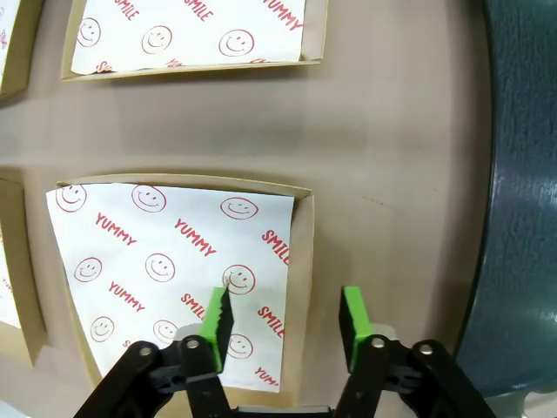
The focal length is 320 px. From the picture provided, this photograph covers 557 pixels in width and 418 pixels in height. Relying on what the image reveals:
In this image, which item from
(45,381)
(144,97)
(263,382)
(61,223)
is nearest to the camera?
(61,223)

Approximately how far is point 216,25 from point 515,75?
6.56 inches

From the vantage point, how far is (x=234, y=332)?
0.18m

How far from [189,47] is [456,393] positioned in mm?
186

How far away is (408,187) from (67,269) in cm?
18.5

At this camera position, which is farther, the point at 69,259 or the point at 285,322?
the point at 285,322

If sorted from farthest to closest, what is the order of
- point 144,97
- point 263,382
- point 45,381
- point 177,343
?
point 45,381
point 263,382
point 144,97
point 177,343

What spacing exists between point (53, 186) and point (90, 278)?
0.228 feet

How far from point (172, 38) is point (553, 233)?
251mm

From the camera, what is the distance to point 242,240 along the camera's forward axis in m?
0.16

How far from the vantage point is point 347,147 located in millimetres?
152

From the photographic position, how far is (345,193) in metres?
0.16

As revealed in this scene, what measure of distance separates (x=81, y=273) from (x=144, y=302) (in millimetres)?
43

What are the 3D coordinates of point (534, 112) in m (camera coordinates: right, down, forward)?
(0.147, -0.059, 0.132)

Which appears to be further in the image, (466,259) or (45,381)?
(45,381)

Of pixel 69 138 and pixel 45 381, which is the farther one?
pixel 45 381

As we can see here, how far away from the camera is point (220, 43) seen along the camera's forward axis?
0.14 metres

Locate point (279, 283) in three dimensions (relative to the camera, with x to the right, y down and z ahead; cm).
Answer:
(0.0, 3.7, 16.8)

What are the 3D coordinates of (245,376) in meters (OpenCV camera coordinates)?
(-0.021, 0.102, 0.182)

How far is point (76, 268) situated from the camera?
144 millimetres

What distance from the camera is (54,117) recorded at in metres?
0.16

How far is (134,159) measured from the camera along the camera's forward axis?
0.527 ft

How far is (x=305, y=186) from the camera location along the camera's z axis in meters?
0.16
